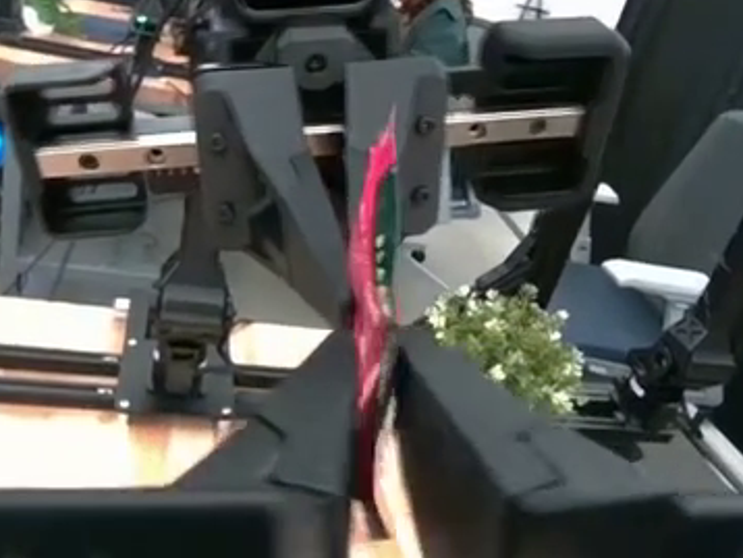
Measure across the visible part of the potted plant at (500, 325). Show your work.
Actual span: about 14.6 cm
Opposite edges: (455, 293), (580, 381)
Apparent span = sqrt((580 - 455)^2 + (381 - 293)^2) = 153 px
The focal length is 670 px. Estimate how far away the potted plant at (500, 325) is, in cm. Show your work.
Distance from the camera = focal length * actual span / apparent span = 670 * 14.6 / 153 = 63.9 cm
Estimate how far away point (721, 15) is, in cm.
250.7
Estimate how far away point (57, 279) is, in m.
2.09
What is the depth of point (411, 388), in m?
0.09
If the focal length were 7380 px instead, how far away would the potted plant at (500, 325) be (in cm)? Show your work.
Distance from the camera = focal length * actual span / apparent span = 7380 * 14.6 / 153 = 704.2 cm
